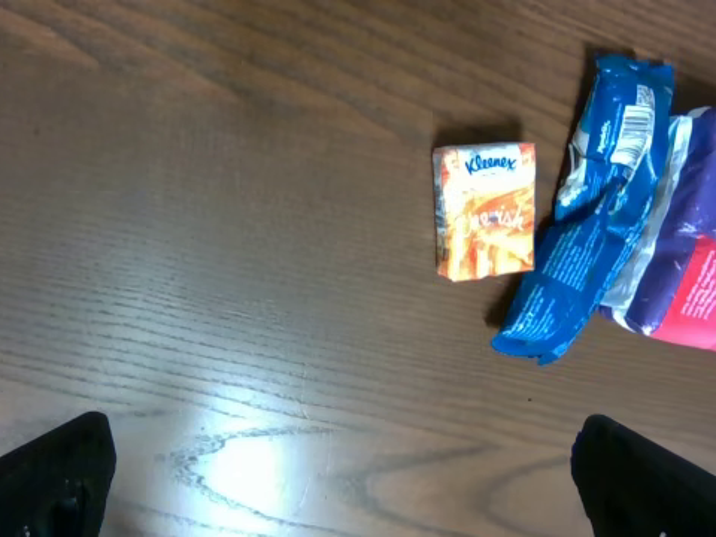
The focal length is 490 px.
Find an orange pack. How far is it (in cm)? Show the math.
Pixel: (484, 173)
Edge pixels: (483, 145), (489, 275)
Apparent size = √((489 - 483)² + (275 - 145)²) = 130 px
Physical size ≈ 7.2 cm
Depth = focal length · physical size / apparent size = 490 · 7.2 / 130 = 27.1 cm
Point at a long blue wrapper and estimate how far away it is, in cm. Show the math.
Pixel: (621, 139)
Edge pixels: (539, 362), (649, 63)
Apparent size = √((649 - 539)² + (362 - 63)²) = 319 px
Physical size ≈ 18.9 cm
Depth = focal length · physical size / apparent size = 490 · 18.9 / 319 = 29.0 cm
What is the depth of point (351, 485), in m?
0.323
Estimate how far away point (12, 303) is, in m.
0.258
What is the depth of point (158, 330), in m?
0.276
